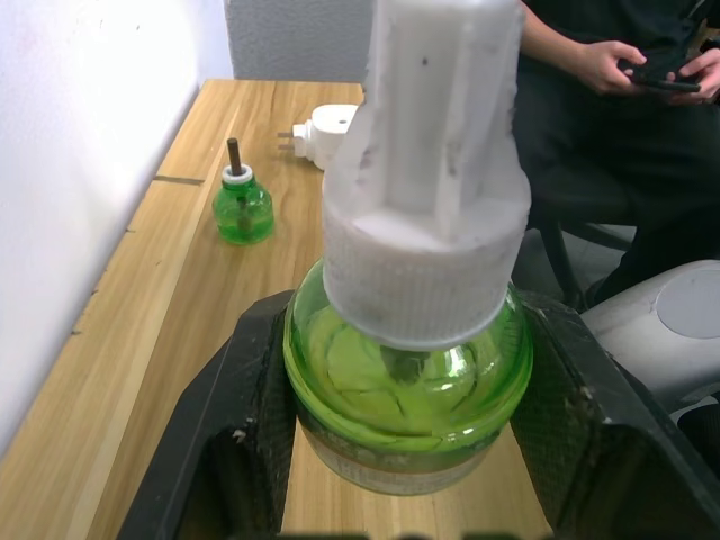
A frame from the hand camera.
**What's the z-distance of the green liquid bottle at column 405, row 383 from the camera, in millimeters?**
It's 63 mm away.

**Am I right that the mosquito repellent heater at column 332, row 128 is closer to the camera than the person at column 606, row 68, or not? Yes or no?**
Yes

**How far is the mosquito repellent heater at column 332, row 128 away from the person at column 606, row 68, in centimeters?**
Around 62.5 cm, point to point.

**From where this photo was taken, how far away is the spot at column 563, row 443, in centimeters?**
Looks like 6.4 cm.

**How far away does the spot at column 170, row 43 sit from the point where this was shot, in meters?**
Somewhere near 0.419 m.

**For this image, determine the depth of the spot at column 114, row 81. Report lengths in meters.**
That's 0.325 m.

